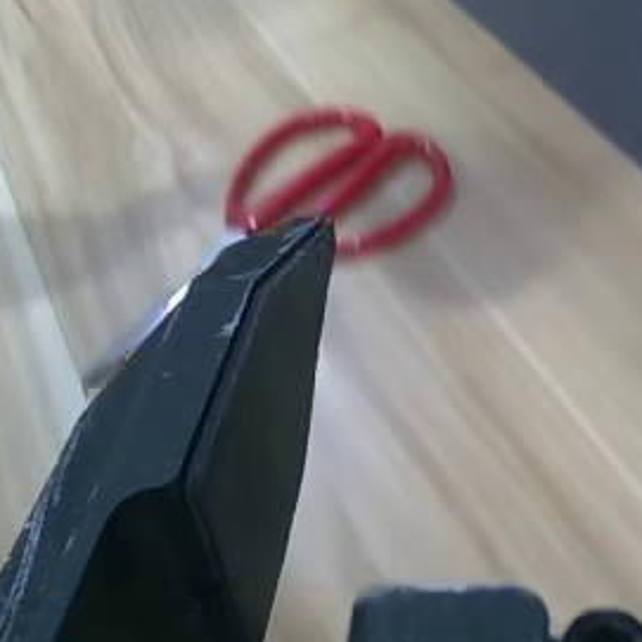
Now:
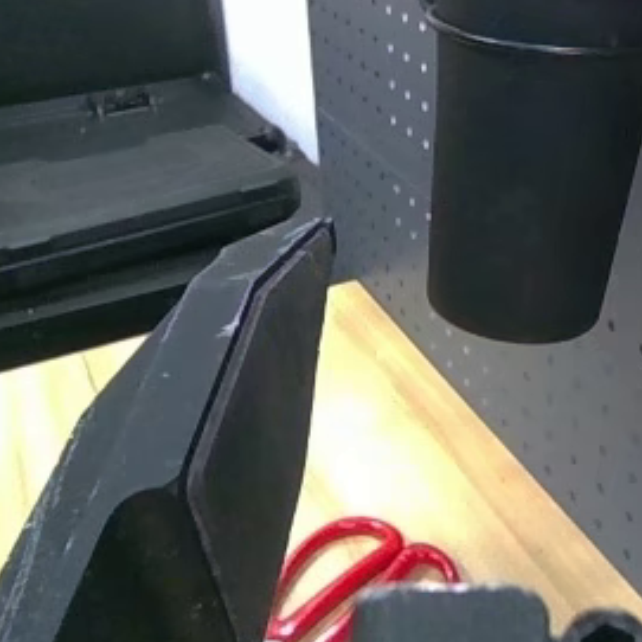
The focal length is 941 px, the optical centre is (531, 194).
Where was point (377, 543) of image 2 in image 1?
[351, 134]
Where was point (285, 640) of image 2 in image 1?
[250, 229]
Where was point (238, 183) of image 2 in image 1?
out of view
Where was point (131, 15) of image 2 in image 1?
out of view
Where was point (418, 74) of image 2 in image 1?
out of view
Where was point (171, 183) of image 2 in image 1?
out of view
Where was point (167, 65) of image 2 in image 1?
out of view
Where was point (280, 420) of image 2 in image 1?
on the gripper
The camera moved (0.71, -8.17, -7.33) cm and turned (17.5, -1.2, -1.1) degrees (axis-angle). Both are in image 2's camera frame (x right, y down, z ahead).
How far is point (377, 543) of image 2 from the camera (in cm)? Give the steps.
Match in image 1: (351, 134)
Lens distortion: small
Corrected for the turn = (351, 134) rotated by (-17.5, 1.2, 1.1) degrees = (365, 422)
Parallax in y = 422 − 543 = -121 px
Pixels from centre = 422 − 194 = 228 px
Depth = (focal length × move down − pixels from centre × move ahead) ÷ parallax = (941 × (-8.17) − 228 × (-7.33)) ÷ (-121) = (-7687.97 − (-1671.24)) ÷ (-121) = -6016.73 ÷ (-121) = 49.7 cm
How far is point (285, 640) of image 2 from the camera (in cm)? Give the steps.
Match in image 1: (250, 229)
Lens distortion: too large to triangulate
Depth by eye ≈ 43.1 cm
